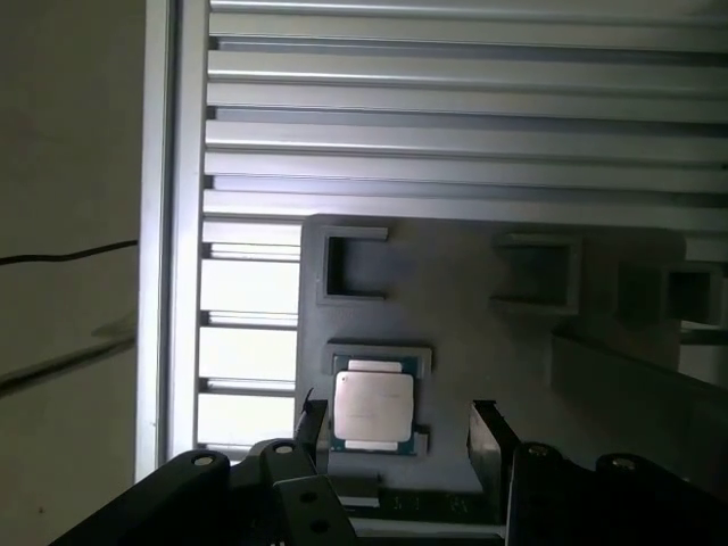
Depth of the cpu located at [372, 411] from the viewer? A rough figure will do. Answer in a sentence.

The cpu located at [372, 411] sits 24 centimeters from the camera.

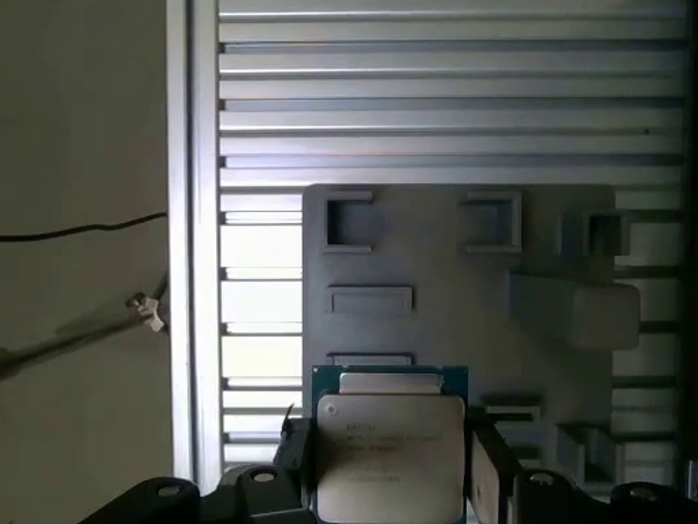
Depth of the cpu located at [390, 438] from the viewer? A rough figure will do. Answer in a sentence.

The cpu located at [390, 438] sits 15 centimeters from the camera.

